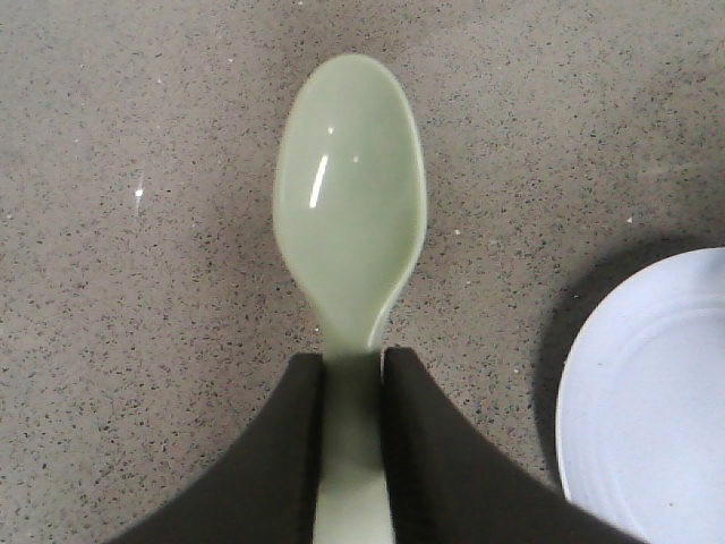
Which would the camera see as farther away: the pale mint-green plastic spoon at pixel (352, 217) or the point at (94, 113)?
Probably the point at (94, 113).
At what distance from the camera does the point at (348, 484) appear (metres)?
The point at (348, 484) sits about 0.116 metres away.
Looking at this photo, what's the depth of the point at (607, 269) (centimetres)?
It's about 35.0 centimetres away.
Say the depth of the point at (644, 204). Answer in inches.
Somewhere near 14.3 inches.
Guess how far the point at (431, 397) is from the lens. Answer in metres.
Maybe 0.095 metres.
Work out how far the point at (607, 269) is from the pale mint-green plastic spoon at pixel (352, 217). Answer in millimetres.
272 millimetres or so.
